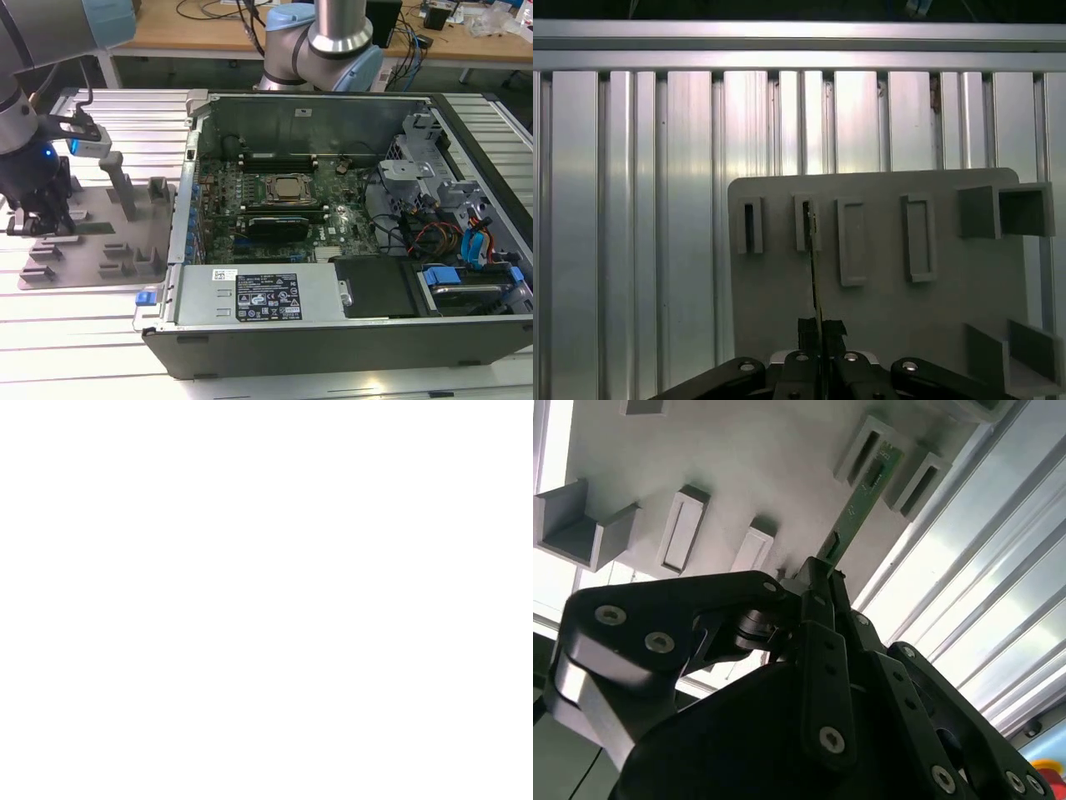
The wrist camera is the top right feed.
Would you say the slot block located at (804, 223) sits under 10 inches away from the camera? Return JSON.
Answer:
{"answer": true}
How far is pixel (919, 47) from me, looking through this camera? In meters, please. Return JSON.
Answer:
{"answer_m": 0.247}
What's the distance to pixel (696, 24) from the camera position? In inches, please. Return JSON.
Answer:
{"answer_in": 9.3}
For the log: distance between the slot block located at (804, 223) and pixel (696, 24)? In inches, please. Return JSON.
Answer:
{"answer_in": 6.3}
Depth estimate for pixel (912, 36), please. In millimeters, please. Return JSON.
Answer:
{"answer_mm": 245}
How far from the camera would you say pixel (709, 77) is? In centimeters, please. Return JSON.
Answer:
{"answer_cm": 23.8}
